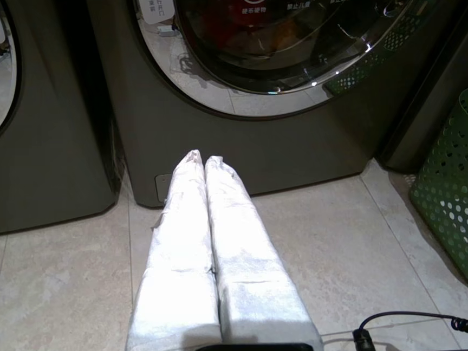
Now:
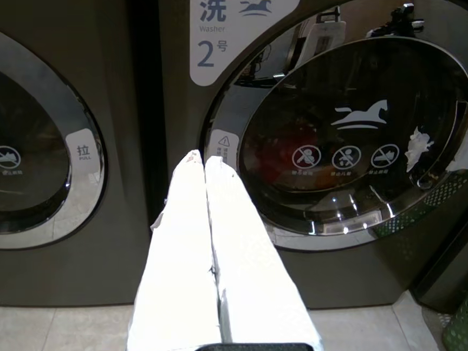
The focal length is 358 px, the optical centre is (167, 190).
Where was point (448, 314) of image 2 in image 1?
[414, 174]
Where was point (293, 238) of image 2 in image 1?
[252, 101]
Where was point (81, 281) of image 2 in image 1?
[26, 198]
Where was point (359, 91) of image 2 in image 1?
out of view
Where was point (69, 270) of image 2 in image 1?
[8, 185]
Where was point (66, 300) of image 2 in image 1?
[15, 223]
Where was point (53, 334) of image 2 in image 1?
[8, 261]
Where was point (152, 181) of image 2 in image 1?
[80, 55]
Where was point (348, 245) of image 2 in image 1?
[313, 104]
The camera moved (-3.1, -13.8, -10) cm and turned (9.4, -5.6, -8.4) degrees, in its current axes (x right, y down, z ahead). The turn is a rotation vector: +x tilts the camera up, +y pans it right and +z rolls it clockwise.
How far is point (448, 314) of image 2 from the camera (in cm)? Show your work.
Same point in image 1: (414, 174)
Lens distortion: too large to triangulate
Depth: about 102.2 cm
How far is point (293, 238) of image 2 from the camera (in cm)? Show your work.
Same point in image 1: (252, 101)
Lens distortion: small
Corrected for the turn = (252, 101) rotated by (-9.4, 5.6, 8.4) degrees = (295, 175)
Parallax in y = 175 - 238 = -63 px
Pixels from centre = 175 - 190 = -15 px
Depth = (focal length * move down - pixels from centre * move ahead) / parallax = (358 * (-13.8) - (-15) * (-10)) / (-63) = (-4940.4 - 150) / (-63) = -5090.4 / (-63) = 80.8 cm
